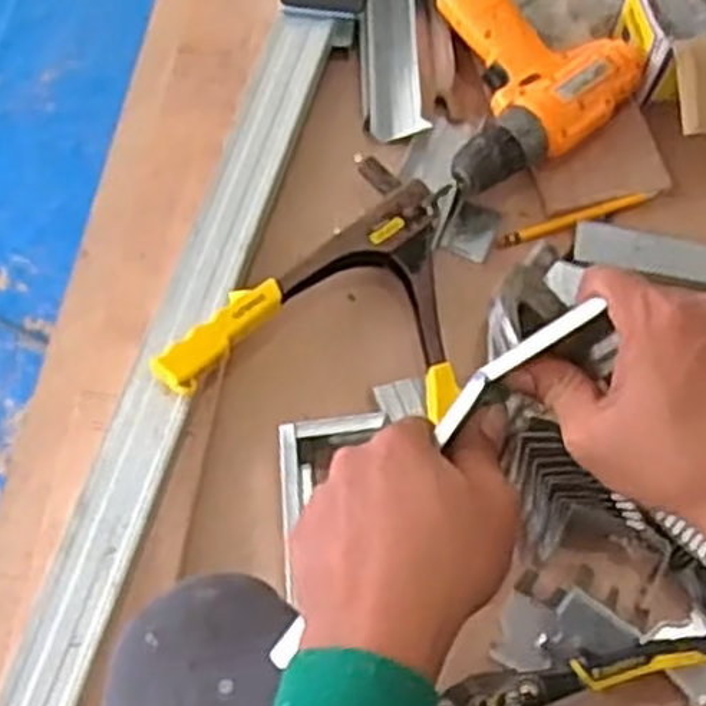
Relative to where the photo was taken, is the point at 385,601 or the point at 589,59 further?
the point at 589,59

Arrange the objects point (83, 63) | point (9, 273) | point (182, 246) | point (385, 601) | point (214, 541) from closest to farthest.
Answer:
point (385, 601) < point (214, 541) < point (182, 246) < point (9, 273) < point (83, 63)

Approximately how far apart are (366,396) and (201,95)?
0.989ft

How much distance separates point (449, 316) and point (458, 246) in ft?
0.227

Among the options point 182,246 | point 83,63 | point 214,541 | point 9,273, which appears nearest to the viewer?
point 214,541

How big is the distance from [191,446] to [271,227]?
196 mm

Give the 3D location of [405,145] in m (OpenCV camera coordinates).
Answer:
(0.044, -0.175, 0.857)

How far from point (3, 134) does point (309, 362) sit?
1.143 meters

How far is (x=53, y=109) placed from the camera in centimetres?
172.5

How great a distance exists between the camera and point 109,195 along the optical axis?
0.818 metres

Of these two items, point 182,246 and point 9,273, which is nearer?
point 182,246

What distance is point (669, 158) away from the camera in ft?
2.773

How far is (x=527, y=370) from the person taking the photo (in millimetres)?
477

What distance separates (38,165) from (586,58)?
1119 mm

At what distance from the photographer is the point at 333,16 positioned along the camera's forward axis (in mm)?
866

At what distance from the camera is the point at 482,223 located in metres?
0.829

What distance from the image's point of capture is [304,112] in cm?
84.8

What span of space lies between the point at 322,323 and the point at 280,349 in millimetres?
38

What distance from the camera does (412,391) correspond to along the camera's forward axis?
763 mm

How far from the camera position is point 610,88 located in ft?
2.669

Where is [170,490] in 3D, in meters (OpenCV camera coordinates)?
(-0.126, 0.095, 0.707)

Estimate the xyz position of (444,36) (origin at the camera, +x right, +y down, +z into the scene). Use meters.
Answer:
(0.078, -0.270, 0.865)

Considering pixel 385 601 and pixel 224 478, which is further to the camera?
pixel 224 478
